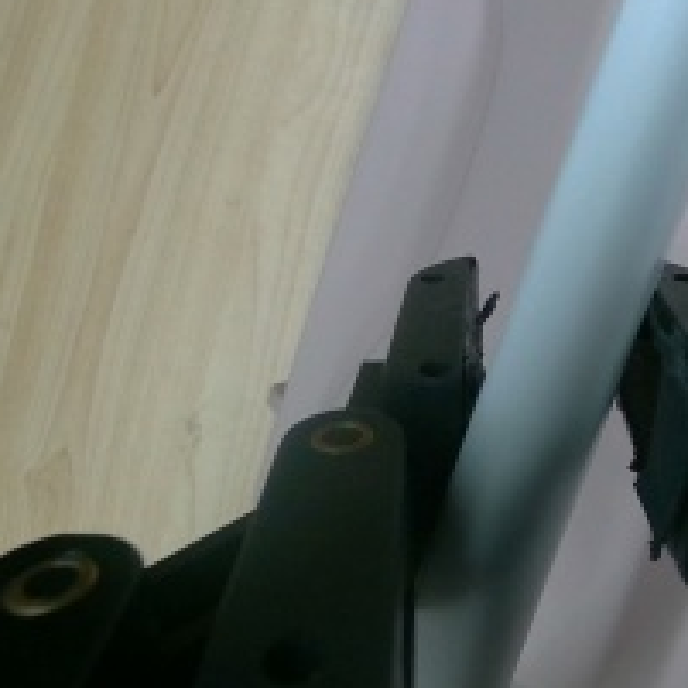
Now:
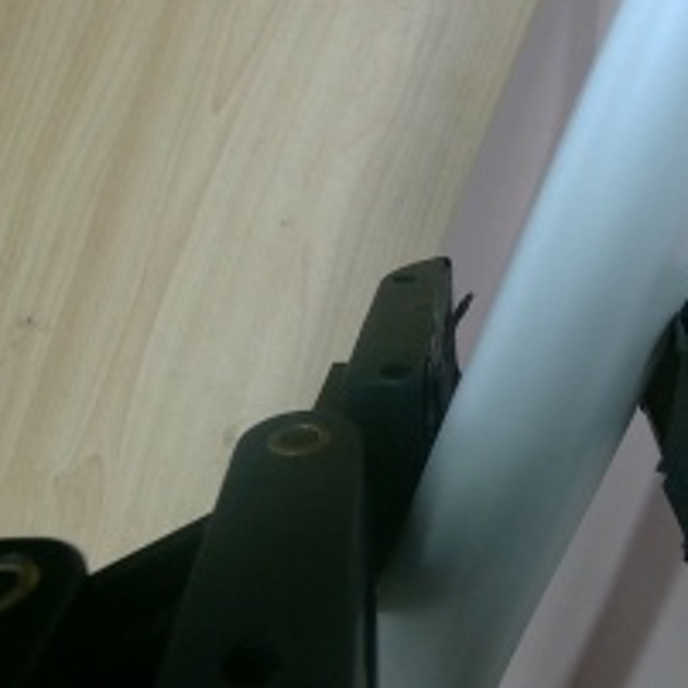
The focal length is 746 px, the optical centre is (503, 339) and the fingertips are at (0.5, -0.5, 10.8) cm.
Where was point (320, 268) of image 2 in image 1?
[268, 247]
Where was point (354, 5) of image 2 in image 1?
out of view
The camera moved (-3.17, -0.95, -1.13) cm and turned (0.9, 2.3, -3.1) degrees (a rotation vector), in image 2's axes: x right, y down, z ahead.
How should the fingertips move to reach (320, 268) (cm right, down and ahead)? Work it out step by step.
Same point in image 1: (268, 247)
Lens distortion: small
Corrected for the turn = (268, 247) rotated by (-0.9, -2.3, 3.1) degrees = (240, 244)
Parallax in x = 240 - 320 = -80 px
Pixels from centre = 240 - 503 = -263 px
Depth = (focal length * move right - pixels from centre * move ahead) / parallax = (746 * (-3.17) - (-263) * (-1.13)) / (-80) = (-2364.82 - 297.19) / (-80) = -2662.01 / (-80) = 33.3 cm
Right of the camera = (x - centre x) * depth / focal length = (320 - 503) * 33.3 / 746 = -8.2 cm
Down from the camera = (y - centre y) * depth / focal length = (268 - 339) * 33.3 / 746 = -3.2 cm
From the fingertips = (right, down, depth) - fingertips = (-8.2, -3.2, 33.3) - (0.5, -0.5, 10.8) = (-8.7, -2.7, 22.5) cm
Would the fingertips close on that exact spot? no
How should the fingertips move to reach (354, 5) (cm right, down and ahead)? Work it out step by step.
Same point in image 1: out of view, so can't triangulate
Depth ≈ 32.4 cm
Right of the camera = (x - centre x) * depth / focal length = (354 - 503) * 32.4 / 746 = -6.5 cm
Down from the camera = (y - centre y) * depth / focal length = (5 - 339) * 32.4 / 746 = -14.5 cm
From the fingertips = (right, down, depth) - fingertips = (-6.5, -14.5, 32.4) - (0.5, -0.5, 10.8) = (-7.0, -14.0, 21.6) cm
Would the fingertips close on that exact spot? no
